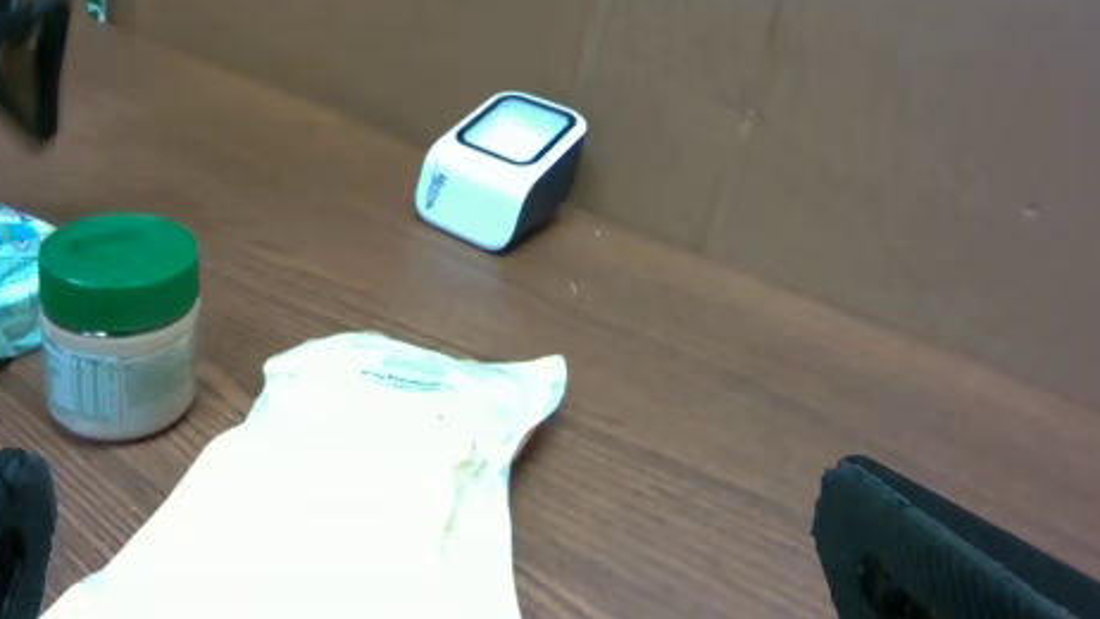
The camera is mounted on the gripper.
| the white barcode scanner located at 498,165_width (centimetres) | 10.9 |
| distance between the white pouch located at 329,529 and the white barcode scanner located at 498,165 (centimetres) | 32.8 |
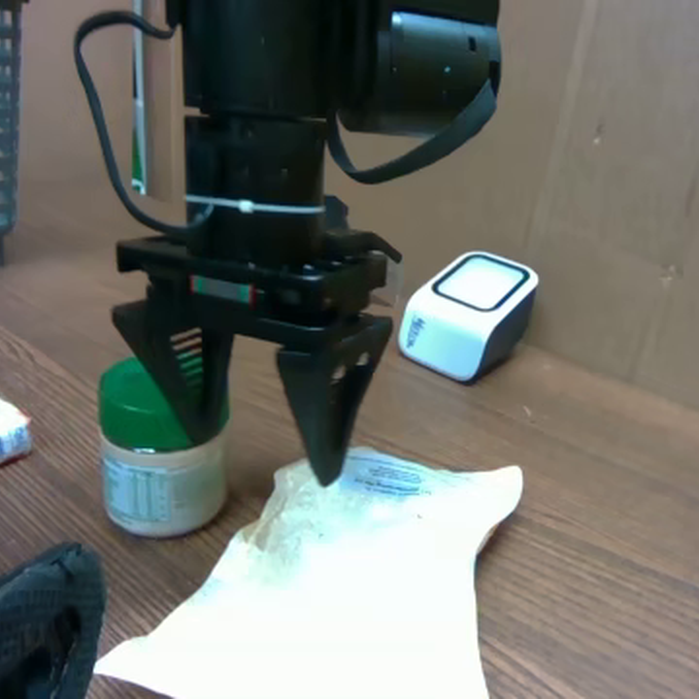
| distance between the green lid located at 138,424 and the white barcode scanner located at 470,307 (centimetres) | 32.9 |
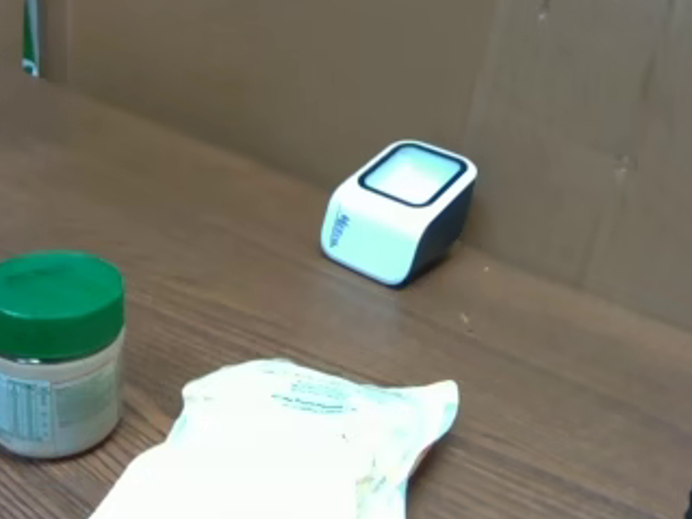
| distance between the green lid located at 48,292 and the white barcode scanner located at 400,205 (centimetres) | 30.9 |
